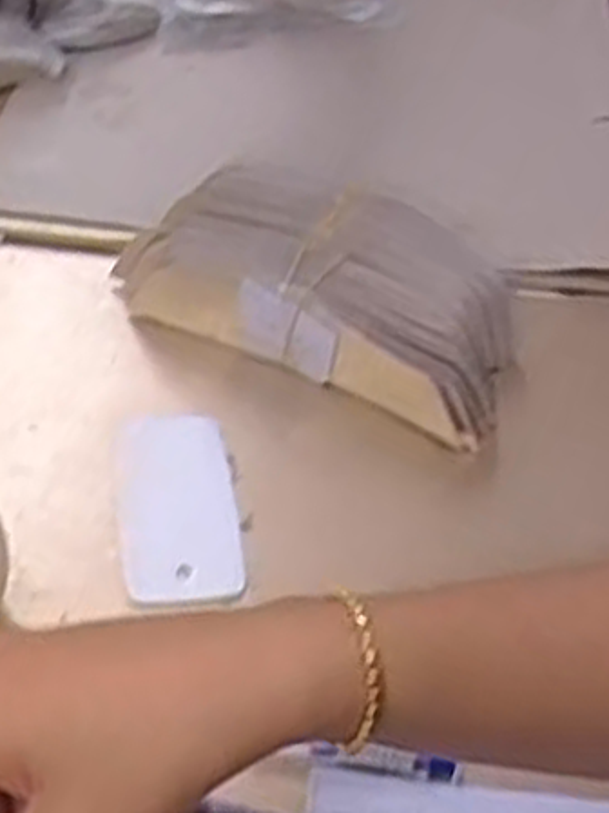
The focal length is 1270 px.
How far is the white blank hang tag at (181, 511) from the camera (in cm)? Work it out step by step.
Opposite edges: (174, 414), (188, 605)
Physical span: about 8.5 cm
Span in pixels = sqrt((188 - 174)^2 + (605 - 414)^2) = 192 px
Distance from the camera = focal length * physical span / span in pixels = 1270 * 8.5 / 192 = 56.2 cm
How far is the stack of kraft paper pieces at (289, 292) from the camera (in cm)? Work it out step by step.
Opposite edges: (116, 261), (495, 420)
Physical span: about 20.9 cm
Span in pixels = sqrt((495 - 116)^2 + (420 - 261)^2) = 411 px
Distance from the camera = focal length * physical span / span in pixels = 1270 * 20.9 / 411 = 64.6 cm
